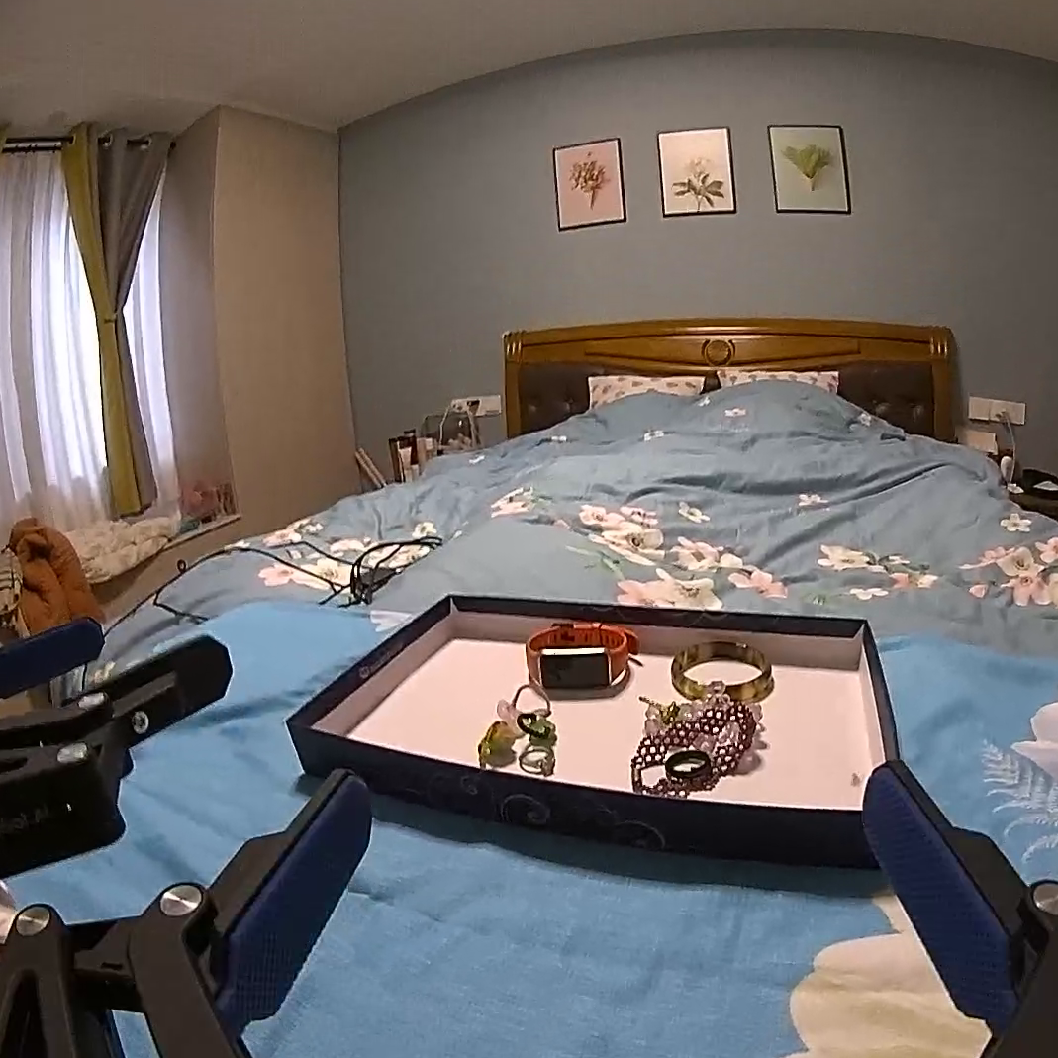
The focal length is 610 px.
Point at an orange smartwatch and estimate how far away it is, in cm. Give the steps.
Position in the image: (573, 654)
Edges: (527, 657), (632, 657)
Apparent size = 632 − 527 = 105 px
Physical size ≈ 6.5 cm
Distance = focal length × physical size ÷ apparent size = 610 × 6.5 ÷ 105 = 37.8 cm
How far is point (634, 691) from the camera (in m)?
0.36
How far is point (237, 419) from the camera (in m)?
2.13
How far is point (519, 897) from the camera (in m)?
0.22
